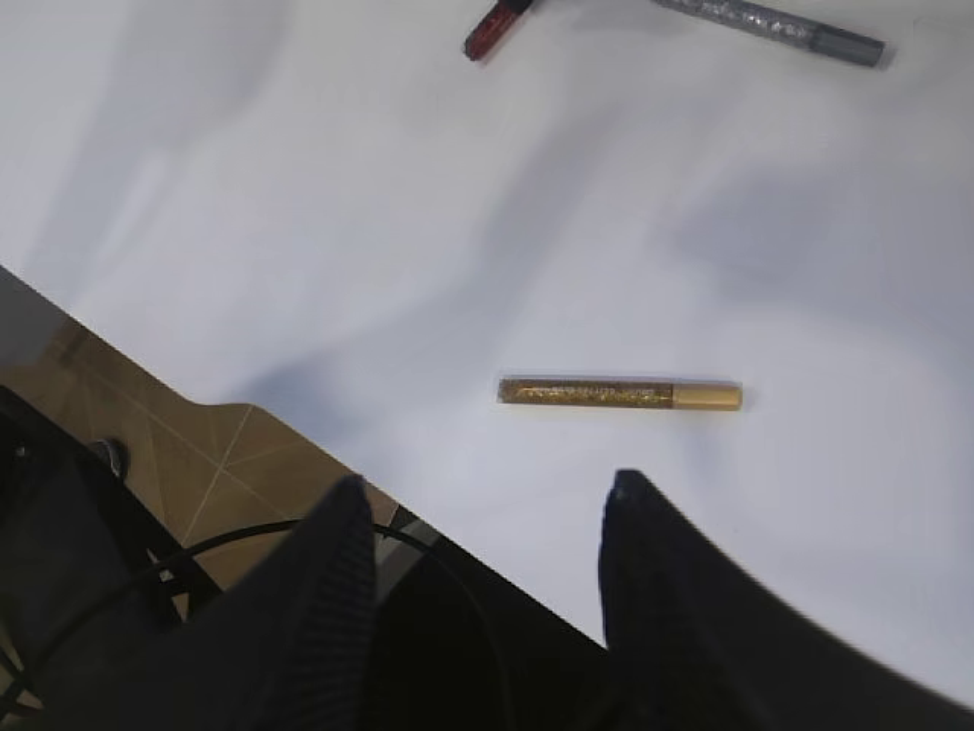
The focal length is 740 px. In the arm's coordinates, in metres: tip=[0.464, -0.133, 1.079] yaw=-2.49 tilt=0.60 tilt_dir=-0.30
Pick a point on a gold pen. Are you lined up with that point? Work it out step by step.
Gold pen: at (620, 395)
Going straight down, the gripper lands at: (674, 409)
Gap right in the picture: about -0.028 m
Gap up in the picture: about 0.008 m
Picture right, in the arm's axes = (cos(yaw), sin(yaw)) = (cos(-2.49), sin(-2.49)) = (-0.795, -0.606)
Picture up, in the arm's axes = (-sin(yaw), cos(yaw)) = (0.606, -0.795)
Move = gap right * picture right + gap up * picture up = -0.028 * (-0.795, -0.606) + 0.008 * (0.606, -0.795) = (0.027, 0.011) m
New position = tip + move = (0.464, -0.133) + (0.027, 0.011) = (0.491, -0.122) m
Distance to move = sqrt(0.027^2 + 0.011^2) = 0.029 m
Lined up (within 0.02 m)? 0.029 >= 0.02, so no
